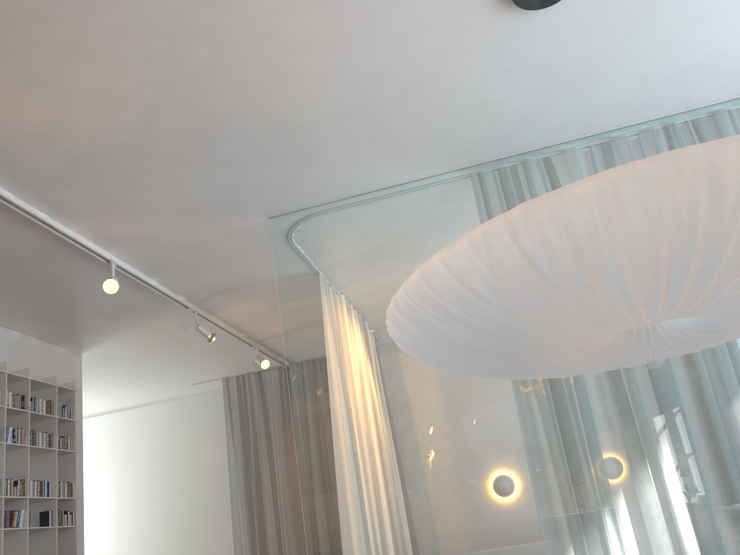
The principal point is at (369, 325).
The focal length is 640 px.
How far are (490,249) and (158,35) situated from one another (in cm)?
155

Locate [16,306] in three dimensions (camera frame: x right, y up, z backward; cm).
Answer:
(-231, 13, -417)

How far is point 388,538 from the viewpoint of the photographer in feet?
9.68

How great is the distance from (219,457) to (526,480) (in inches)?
180

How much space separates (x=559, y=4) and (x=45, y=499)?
13.7ft

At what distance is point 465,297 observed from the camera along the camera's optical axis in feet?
4.90

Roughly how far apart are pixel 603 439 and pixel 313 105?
1.93 m

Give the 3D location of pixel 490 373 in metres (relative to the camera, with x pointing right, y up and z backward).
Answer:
(0.38, -0.15, -2.03)

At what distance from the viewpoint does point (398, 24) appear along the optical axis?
2337 millimetres

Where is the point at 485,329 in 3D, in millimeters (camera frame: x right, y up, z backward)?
(289, -11, -1602)

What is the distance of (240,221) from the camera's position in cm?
355

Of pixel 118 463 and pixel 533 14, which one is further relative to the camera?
pixel 118 463

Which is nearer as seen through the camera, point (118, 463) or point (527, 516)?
point (527, 516)

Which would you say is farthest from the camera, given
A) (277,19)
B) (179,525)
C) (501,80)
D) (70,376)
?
(179,525)

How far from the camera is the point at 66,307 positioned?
14.1 ft

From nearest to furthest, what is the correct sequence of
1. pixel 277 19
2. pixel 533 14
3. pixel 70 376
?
1. pixel 277 19
2. pixel 533 14
3. pixel 70 376

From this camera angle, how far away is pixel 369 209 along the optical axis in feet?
11.3

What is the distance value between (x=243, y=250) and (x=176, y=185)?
0.83 metres

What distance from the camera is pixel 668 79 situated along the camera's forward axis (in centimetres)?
290

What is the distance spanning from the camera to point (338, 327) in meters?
3.29

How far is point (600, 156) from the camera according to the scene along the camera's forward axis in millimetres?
3211

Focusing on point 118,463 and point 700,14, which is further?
point 118,463

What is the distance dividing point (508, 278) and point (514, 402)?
5.54ft
